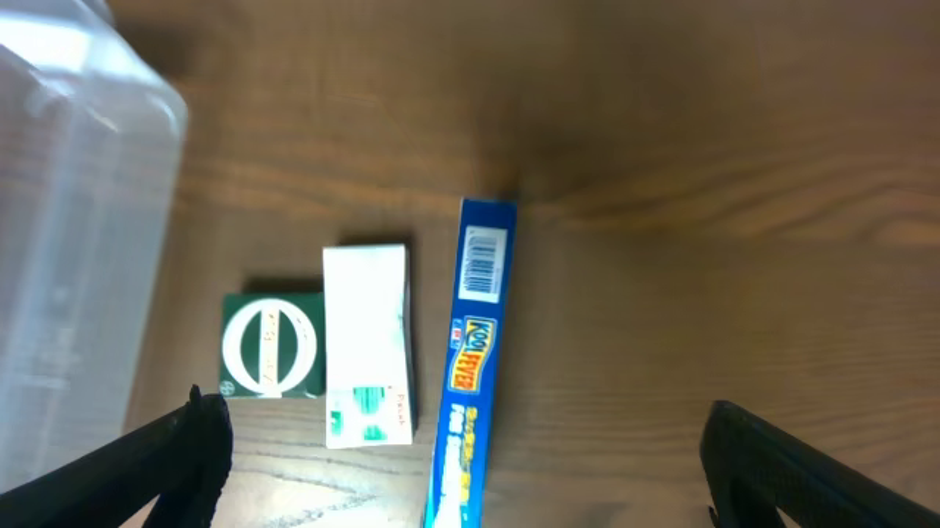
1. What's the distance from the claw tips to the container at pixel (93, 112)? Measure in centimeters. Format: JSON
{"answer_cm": 37.5}
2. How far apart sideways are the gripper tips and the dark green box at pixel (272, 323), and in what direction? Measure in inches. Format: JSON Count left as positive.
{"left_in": 4.7}
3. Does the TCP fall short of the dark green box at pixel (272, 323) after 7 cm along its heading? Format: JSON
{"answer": true}
